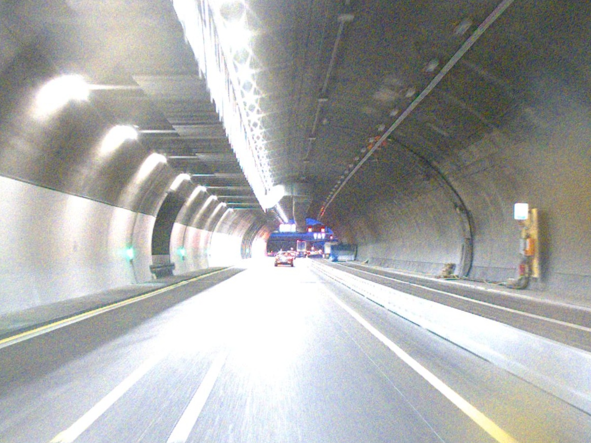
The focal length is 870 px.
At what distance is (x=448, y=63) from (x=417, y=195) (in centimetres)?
2930

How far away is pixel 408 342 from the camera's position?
49.1ft

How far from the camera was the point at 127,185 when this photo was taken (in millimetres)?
33236

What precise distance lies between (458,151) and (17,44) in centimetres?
2689

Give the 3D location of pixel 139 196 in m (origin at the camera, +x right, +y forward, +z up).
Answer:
(-6.53, 36.56, 0.99)

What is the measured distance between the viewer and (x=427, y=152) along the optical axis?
45170mm

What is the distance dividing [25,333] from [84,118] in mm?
8180

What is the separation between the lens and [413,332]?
16666 mm

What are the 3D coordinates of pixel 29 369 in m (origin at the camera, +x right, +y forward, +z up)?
(-3.38, 11.06, -1.80)

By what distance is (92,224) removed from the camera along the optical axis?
29557 mm

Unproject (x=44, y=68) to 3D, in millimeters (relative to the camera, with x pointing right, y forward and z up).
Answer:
(-5149, 18044, 2981)

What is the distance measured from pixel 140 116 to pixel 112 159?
13.0ft

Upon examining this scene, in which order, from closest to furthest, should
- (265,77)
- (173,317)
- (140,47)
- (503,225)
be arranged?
(140,47) < (173,317) < (265,77) < (503,225)

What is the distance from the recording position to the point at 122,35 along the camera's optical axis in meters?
15.7

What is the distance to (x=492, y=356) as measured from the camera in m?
12.2

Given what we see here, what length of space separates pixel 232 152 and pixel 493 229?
1507 cm

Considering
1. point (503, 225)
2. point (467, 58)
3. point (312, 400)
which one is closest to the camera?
point (312, 400)

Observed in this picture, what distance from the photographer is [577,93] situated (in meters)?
24.6

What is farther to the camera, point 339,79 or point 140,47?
point 339,79

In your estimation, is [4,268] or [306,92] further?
[306,92]

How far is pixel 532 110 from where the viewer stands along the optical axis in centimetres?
2848

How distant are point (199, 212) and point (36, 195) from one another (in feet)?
129

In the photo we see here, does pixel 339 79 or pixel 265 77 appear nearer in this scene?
pixel 265 77
